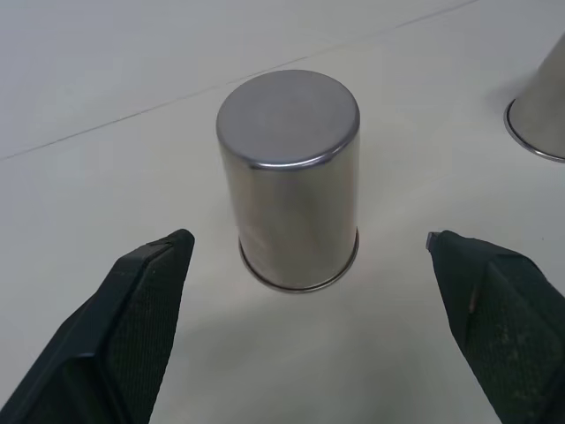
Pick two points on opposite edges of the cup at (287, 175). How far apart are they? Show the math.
Physical size ≈ 9.6 cm
Edge pixels: (287, 70), (287, 291)
Size in pixels = 291 - 70 = 221 px
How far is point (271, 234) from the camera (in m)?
0.14
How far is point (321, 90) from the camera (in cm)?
12.3
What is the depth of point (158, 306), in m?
0.07
